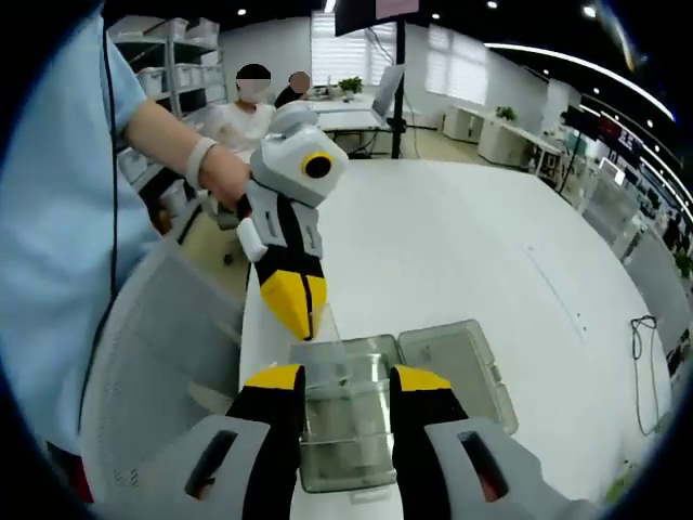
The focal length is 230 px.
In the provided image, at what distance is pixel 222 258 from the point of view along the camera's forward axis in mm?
1509

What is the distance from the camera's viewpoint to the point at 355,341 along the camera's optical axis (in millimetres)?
256

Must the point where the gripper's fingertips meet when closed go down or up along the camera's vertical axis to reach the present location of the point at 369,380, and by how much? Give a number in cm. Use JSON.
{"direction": "down", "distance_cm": 8.1}

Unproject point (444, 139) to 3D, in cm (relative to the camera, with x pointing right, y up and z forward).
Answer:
(192.0, 249.4, 374.5)

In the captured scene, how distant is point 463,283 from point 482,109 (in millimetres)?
5494

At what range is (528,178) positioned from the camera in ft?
2.552

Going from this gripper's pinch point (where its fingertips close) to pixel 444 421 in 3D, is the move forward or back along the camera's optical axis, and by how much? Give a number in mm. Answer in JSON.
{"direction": "back", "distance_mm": 68}

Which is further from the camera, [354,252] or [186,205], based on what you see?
[186,205]

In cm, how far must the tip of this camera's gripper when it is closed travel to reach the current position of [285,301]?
6.9

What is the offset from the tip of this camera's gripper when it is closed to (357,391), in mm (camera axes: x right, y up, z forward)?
(9, -91, 121)

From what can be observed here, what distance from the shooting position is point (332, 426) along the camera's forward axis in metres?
0.217

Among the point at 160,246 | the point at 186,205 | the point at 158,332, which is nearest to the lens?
the point at 158,332

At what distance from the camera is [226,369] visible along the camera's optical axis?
26.4 centimetres

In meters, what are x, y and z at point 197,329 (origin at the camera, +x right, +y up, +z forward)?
(-0.199, -0.086, 0.249)

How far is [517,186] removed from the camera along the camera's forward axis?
2.223ft

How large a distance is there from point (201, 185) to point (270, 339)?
23.0cm

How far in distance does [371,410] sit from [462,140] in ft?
16.584

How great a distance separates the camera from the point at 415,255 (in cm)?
40.9

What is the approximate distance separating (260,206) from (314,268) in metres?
0.070

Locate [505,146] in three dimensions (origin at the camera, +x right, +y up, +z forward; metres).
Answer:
(2.605, 1.957, 2.743)

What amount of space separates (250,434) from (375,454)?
0.220 metres

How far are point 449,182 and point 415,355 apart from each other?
591 mm

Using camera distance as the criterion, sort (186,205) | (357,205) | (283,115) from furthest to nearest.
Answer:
(186,205)
(357,205)
(283,115)

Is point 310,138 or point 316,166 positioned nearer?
point 310,138

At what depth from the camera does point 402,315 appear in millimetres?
322

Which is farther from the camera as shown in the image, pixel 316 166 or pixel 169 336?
pixel 169 336

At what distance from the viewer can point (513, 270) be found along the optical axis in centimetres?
37.8
